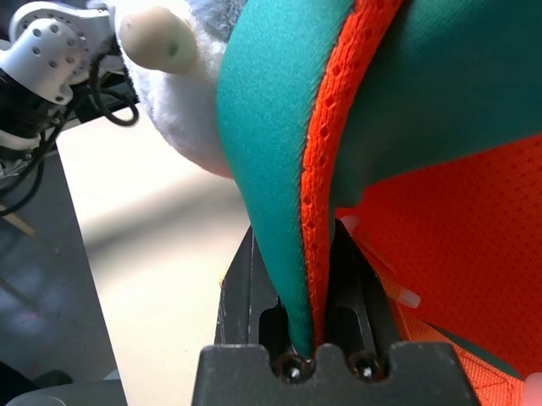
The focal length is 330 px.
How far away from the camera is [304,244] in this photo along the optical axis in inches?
2.86

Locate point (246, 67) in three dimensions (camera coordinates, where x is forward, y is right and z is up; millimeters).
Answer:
(70, -4, 29)

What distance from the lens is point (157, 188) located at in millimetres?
437

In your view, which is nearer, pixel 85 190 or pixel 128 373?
pixel 128 373

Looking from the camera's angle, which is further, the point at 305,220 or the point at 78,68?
the point at 78,68

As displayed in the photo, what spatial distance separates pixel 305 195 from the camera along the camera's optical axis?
0.226 ft

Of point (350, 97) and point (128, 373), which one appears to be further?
point (128, 373)

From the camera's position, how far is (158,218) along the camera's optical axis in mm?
383

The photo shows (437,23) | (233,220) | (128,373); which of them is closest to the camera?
(437,23)

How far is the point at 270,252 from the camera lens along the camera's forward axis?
79 millimetres

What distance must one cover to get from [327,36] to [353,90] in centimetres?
1.1

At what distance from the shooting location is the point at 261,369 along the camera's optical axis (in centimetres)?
6.1

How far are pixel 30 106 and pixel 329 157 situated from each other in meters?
0.29

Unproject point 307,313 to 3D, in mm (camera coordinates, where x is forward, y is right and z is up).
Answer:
(77, 10, -25)

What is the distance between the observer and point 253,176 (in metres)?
0.07

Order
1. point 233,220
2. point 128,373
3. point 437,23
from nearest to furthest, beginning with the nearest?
point 437,23
point 128,373
point 233,220

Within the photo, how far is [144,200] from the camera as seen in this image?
420mm

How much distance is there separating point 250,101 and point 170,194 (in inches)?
14.42

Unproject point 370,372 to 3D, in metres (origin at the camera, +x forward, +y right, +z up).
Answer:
(0.064, 0.020, -0.033)

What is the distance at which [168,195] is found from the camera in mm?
417

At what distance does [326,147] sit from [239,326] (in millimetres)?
43

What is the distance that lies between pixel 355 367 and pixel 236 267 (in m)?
0.04
